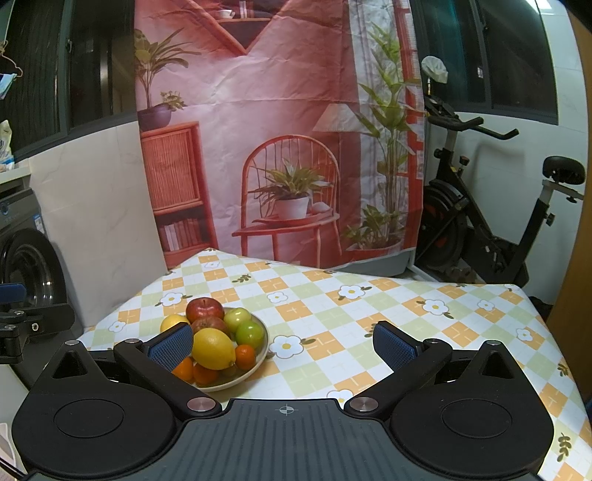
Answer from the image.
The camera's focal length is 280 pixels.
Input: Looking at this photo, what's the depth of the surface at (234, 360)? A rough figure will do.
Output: About 14 inches.
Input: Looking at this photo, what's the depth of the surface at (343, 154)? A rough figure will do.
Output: About 42 inches.
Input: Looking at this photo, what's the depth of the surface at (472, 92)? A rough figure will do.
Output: About 47 inches.
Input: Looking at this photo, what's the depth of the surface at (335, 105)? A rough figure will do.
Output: About 38 inches.
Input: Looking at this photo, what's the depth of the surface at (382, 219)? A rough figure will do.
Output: About 49 inches.
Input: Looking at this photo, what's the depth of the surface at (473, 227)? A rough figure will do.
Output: About 44 inches.
